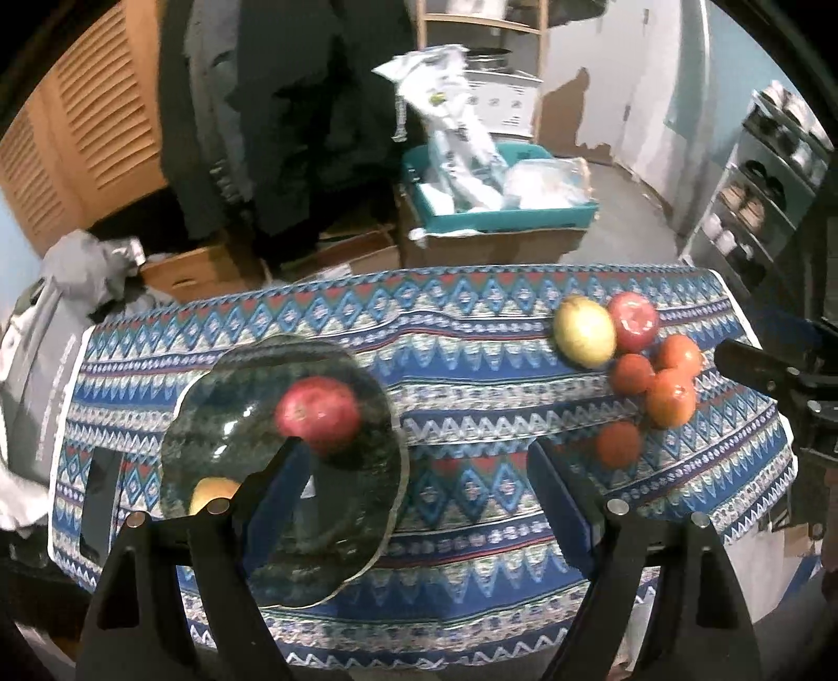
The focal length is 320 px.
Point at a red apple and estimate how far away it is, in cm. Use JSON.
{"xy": [318, 414], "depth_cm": 23.5}
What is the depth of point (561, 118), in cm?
122.6
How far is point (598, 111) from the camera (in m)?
1.157
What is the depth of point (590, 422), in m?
0.291
